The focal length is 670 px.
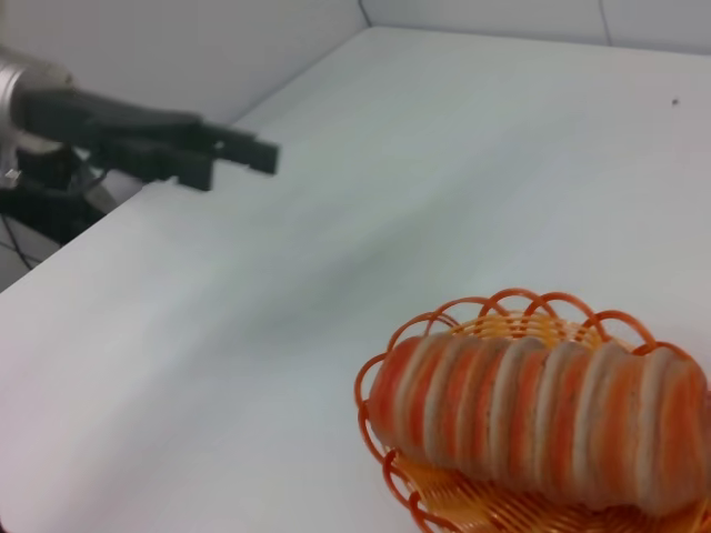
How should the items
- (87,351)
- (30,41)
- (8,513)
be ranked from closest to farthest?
(8,513), (87,351), (30,41)

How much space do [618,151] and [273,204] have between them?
1.051 ft

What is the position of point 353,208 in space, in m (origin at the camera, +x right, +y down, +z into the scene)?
(-0.008, -0.052, 0.574)

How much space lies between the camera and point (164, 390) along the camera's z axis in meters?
0.51

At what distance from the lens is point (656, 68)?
20.25 inches

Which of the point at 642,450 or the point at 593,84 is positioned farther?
the point at 593,84

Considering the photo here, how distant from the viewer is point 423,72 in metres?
0.71

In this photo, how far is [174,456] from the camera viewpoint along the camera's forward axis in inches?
17.44

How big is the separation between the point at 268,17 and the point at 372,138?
294 millimetres

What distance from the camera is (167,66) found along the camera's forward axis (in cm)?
80.8

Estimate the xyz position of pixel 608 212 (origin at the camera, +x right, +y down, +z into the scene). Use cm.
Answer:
(15.3, -3.5, 42.2)

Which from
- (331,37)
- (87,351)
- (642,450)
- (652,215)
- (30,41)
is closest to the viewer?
(642,450)

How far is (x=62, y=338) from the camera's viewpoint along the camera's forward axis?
0.65m

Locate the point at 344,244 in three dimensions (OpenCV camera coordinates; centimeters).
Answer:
(-1.4, -1.9, 53.8)

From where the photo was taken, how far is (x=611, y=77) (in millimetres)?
535

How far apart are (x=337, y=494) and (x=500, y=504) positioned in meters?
0.10

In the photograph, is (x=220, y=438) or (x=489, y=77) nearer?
(x=220, y=438)

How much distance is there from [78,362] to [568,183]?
0.44 metres

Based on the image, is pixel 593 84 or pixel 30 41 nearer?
pixel 593 84

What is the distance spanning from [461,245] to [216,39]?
20.02 inches

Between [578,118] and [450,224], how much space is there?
0.13m

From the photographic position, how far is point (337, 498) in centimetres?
35.7

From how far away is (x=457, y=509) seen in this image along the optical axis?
29.8 centimetres
